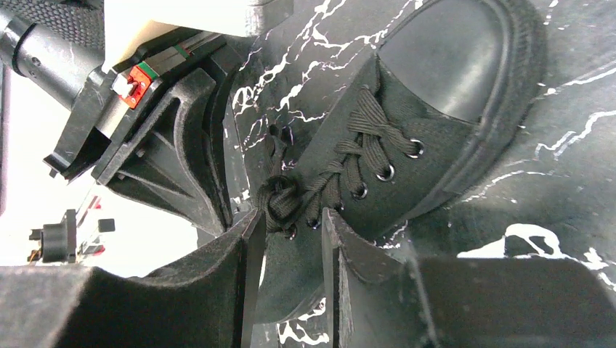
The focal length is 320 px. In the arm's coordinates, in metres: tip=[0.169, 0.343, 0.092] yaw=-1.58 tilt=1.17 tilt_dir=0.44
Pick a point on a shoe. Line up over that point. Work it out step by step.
Shoe: at (415, 132)
Going straight down, the gripper lands at: (380, 213)
Error right in the image ≈ 0.050 m
Error up in the image ≈ 0.035 m
Image right, in the arm's axes = (cos(yaw), sin(yaw)) = (cos(-1.58), sin(-1.58)) = (-0.009, -1.000)
Image up, in the arm's axes = (-sin(yaw), cos(yaw)) = (1.000, -0.009)
Move = error right × image right + error up × image up = 0.050 × (-0.009, -1.000) + 0.035 × (1.000, -0.009) = (0.035, -0.050) m
Target = tip + move = (0.169, 0.343) + (0.035, -0.050) = (0.204, 0.293) m
Distance to move = √(0.035² + (-0.050)²) = 0.061 m
Lined up before the move (within 0.02 m)? 0.061 ≥ 0.02, so no
